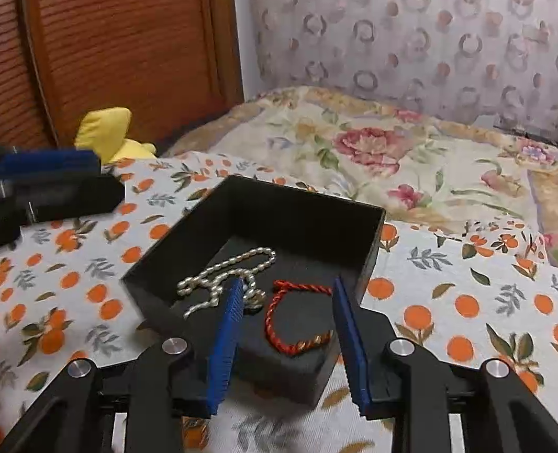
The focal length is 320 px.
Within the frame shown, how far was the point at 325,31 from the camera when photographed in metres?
1.730

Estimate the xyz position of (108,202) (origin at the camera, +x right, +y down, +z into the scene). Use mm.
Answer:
(-67, -8, 114)

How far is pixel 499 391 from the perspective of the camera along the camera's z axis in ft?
0.183

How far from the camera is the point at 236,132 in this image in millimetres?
1012

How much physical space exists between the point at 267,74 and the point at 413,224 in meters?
1.823

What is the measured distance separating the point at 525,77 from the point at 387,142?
1211mm

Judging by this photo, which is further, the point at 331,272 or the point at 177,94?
the point at 177,94

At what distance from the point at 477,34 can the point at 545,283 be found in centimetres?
180.0

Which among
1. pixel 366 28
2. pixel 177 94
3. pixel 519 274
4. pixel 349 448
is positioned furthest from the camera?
pixel 366 28

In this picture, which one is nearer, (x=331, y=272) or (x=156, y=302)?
(x=156, y=302)

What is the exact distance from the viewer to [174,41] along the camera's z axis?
37.45 inches

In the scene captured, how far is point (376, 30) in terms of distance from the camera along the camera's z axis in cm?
158.6

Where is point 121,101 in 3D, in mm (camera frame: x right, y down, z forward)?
(-487, -375, 849)

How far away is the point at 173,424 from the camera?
2.03 inches

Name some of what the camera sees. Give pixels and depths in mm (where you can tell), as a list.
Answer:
- black open box [358,219]: 220 mm
- wooden wardrobe [107,0]: 657 mm
- pearl necklace [227,269]
- red cord bracelet [285,324]

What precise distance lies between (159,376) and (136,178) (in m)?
0.364

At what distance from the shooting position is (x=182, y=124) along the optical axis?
1130mm

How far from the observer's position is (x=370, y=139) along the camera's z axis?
103.7 centimetres
